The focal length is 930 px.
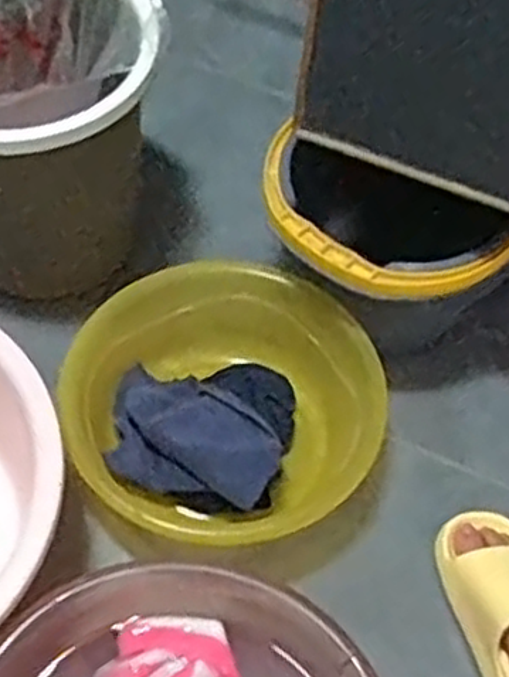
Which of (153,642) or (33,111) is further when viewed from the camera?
(33,111)

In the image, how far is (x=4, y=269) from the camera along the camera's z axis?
995 mm

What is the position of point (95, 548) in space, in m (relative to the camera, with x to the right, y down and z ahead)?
(-0.149, 0.197, 0.842)

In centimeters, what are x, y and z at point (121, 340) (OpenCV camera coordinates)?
(-13.0, 0.4, 90.0)

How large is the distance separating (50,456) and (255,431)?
208 mm

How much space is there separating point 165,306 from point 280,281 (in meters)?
0.115

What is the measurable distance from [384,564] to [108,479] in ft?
0.870

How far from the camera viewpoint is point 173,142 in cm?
113.2

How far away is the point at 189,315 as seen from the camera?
92.4 cm

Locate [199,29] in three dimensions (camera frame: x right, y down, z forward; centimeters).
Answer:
(-7.3, -38.8, 122.8)

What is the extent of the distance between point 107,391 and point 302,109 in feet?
1.030

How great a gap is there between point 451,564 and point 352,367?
20.5 cm

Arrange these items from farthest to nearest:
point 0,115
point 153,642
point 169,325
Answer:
point 169,325 > point 0,115 > point 153,642

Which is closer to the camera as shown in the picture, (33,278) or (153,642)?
(153,642)

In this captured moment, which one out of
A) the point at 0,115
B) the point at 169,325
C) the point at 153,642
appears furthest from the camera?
the point at 169,325

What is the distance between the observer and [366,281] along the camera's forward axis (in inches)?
33.15

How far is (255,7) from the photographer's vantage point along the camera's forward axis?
126.5cm

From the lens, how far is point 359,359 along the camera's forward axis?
34.97 inches

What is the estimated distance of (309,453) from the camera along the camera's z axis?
0.896 metres

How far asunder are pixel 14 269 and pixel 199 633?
17.94 inches

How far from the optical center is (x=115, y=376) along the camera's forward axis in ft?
2.959

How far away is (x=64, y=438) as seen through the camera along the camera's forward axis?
79.6cm
